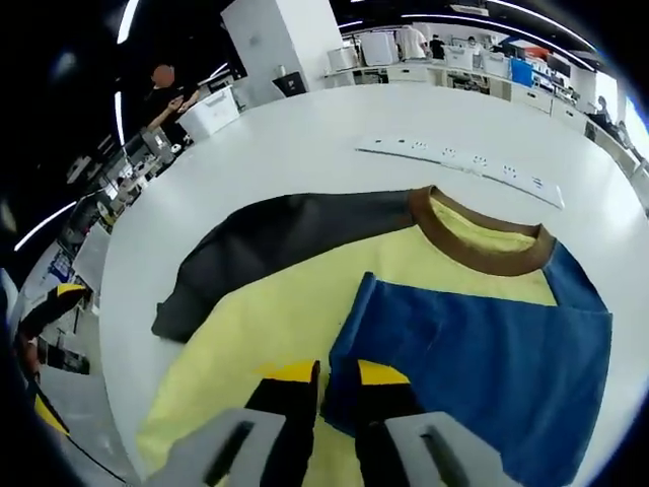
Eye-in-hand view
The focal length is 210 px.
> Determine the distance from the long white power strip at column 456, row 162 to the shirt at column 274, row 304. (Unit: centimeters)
25.3 cm
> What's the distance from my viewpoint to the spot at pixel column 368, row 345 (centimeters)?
12.2 cm
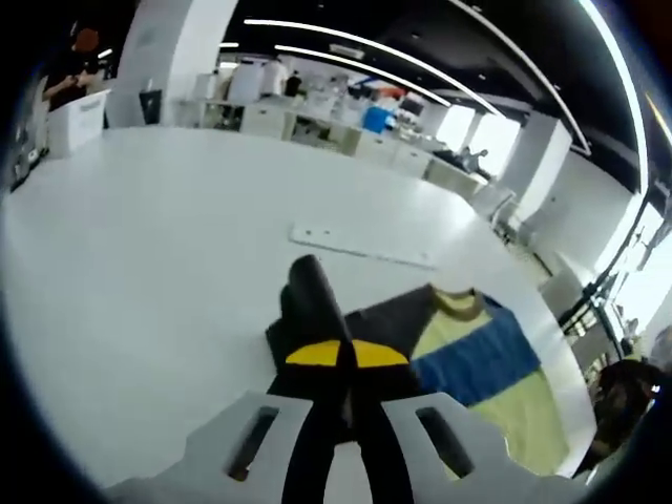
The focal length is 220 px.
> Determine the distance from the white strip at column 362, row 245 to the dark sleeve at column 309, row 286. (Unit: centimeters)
26.2 cm
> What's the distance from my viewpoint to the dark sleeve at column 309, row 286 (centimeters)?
12.7 cm
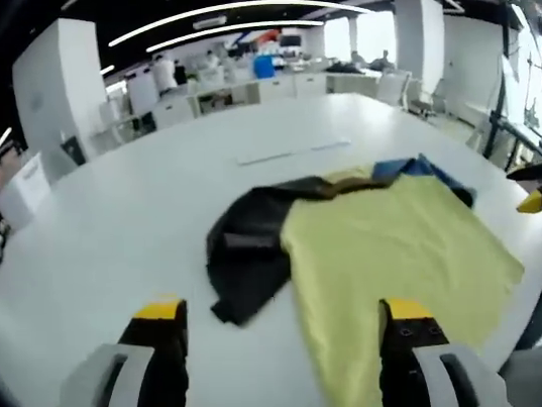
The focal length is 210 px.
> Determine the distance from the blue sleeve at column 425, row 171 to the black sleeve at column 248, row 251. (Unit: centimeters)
39.4 cm
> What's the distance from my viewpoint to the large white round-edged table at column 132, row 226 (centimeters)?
35.8 cm
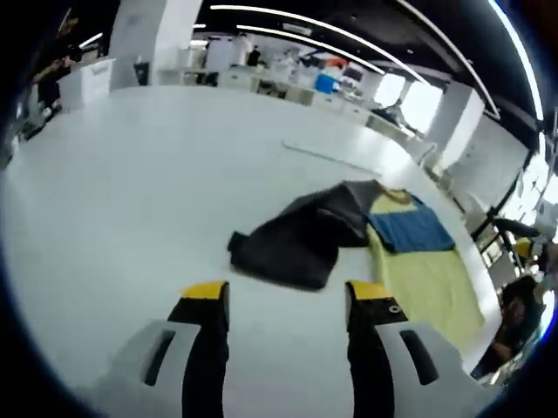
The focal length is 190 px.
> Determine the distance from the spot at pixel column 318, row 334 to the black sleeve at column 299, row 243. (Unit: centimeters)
10.6 cm
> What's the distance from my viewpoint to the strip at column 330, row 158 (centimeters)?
43.8 cm
